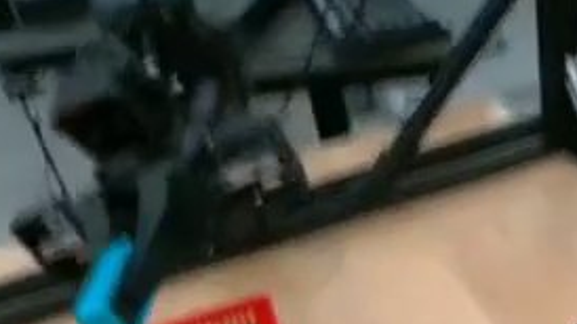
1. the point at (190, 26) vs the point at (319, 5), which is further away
The point at (319, 5) is further.
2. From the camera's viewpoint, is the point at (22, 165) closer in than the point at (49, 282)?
Nope.
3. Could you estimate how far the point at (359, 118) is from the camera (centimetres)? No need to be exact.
Somewhere near 99 cm.
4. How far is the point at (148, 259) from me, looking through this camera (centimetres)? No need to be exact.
Somewhere near 35 cm.
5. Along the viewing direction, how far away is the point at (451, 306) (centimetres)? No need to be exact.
Approximately 57 cm.
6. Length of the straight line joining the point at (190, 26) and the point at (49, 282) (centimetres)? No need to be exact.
Close to 38 cm.
